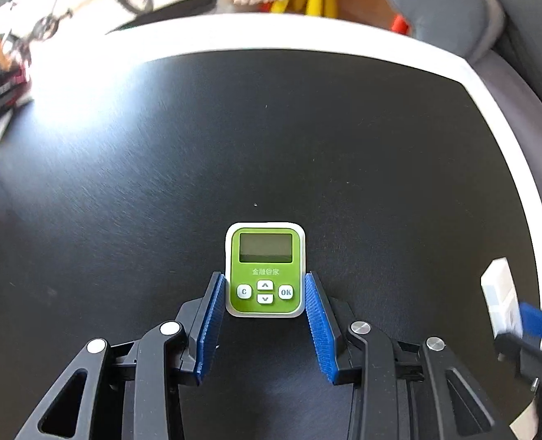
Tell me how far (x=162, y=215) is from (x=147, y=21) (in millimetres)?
1258

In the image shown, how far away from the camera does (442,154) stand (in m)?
0.215

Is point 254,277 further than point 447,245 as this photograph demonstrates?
No

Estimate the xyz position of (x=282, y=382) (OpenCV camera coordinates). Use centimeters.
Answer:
(0.8, 10.7, 14.2)

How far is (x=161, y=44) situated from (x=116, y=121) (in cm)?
13.5

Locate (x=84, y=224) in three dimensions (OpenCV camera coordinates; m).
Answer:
(-0.151, 0.004, 0.165)

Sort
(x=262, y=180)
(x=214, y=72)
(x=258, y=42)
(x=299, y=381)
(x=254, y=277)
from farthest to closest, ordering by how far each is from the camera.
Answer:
(x=258, y=42) → (x=214, y=72) → (x=262, y=180) → (x=299, y=381) → (x=254, y=277)

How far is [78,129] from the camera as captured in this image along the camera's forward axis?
194mm

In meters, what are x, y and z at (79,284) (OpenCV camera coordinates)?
(-0.147, 0.050, 0.150)

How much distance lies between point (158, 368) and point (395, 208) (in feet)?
0.637

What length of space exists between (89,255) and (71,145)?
123mm

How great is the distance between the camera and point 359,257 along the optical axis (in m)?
0.174

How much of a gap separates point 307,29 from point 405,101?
163 millimetres

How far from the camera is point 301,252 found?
0.123m

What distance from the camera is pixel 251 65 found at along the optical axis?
0.231m

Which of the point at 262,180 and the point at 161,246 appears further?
the point at 262,180

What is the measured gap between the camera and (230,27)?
258 mm

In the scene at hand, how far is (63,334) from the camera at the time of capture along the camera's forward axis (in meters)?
0.134

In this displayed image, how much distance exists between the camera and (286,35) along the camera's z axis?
25.8cm

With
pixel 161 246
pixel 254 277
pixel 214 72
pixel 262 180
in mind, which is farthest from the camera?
pixel 214 72

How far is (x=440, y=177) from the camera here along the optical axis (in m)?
0.205

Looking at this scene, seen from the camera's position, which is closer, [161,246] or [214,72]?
[161,246]

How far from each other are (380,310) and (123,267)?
0.615 ft
